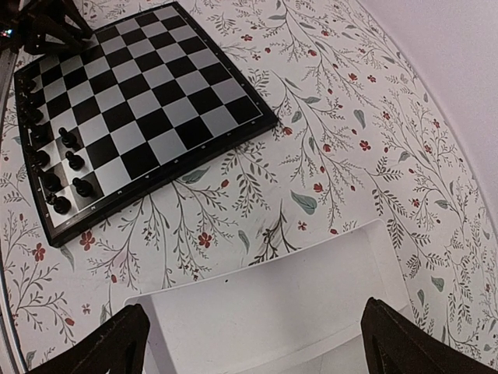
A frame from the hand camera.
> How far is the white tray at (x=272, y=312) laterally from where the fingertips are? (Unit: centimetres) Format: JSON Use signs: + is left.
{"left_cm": -2}
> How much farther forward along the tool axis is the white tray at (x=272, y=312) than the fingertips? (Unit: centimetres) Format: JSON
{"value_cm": 10}
